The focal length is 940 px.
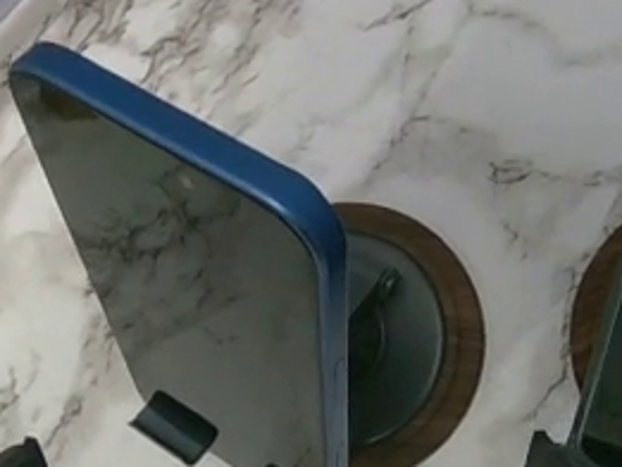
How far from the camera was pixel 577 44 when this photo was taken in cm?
31.4

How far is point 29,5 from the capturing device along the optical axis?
38.5 centimetres

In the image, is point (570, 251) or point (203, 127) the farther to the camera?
point (570, 251)

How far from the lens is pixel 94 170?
0.176 meters

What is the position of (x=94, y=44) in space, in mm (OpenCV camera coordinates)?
(-83, -72, 370)

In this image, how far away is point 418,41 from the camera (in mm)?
330

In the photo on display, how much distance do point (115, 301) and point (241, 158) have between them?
89 millimetres

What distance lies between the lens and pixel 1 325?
35.2cm

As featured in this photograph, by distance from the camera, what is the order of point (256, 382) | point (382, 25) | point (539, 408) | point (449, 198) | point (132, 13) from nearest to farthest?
1. point (256, 382)
2. point (539, 408)
3. point (449, 198)
4. point (382, 25)
5. point (132, 13)

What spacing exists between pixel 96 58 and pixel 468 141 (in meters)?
0.148

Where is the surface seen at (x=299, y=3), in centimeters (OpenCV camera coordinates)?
(-0.4, -8.2, 34.8)

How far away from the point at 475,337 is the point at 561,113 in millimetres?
79

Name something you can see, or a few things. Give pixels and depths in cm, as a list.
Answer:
- round wooden-rimmed stand [418, 341]: 29.2 cm
- blue-cased phone [189, 306]: 20.1 cm

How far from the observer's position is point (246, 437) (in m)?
0.256

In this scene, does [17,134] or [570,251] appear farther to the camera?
[17,134]

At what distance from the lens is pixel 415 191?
1.041ft

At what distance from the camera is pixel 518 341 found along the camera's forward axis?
29.5 centimetres

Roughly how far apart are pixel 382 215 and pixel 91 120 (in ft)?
0.536
